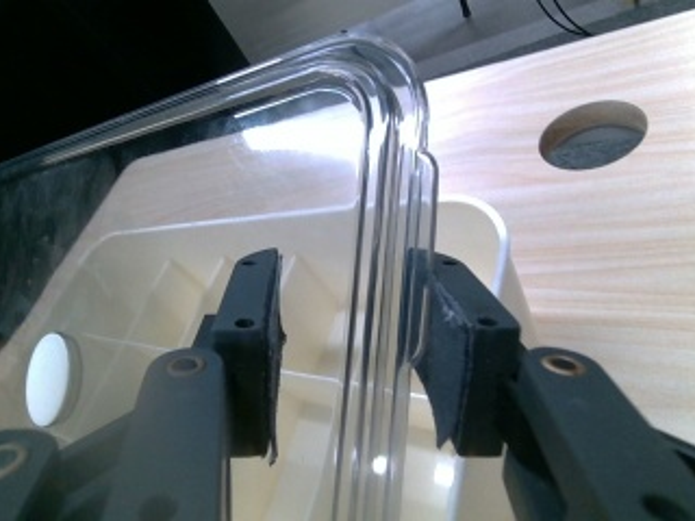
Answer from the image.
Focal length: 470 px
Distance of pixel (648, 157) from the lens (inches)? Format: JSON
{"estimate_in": 9.3}

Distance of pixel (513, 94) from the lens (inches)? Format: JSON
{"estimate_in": 12.1}

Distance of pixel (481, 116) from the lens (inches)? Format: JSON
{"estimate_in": 12.3}

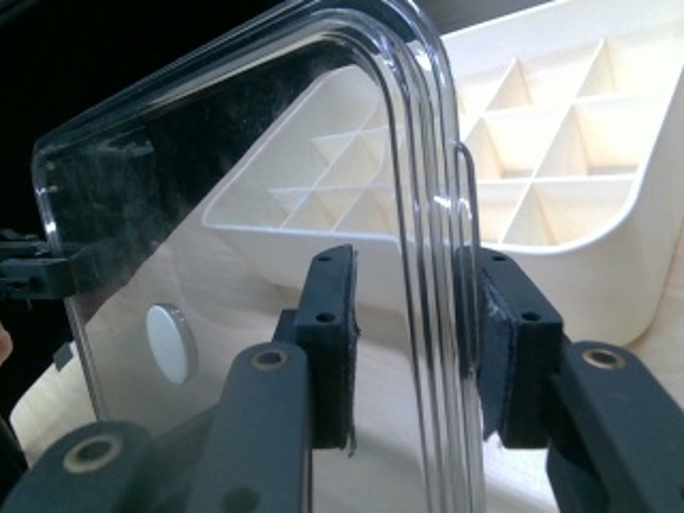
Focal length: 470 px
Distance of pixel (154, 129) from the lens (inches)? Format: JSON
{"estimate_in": 8.3}

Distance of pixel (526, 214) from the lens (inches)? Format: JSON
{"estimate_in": 8.7}

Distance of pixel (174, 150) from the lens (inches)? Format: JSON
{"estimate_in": 8.3}

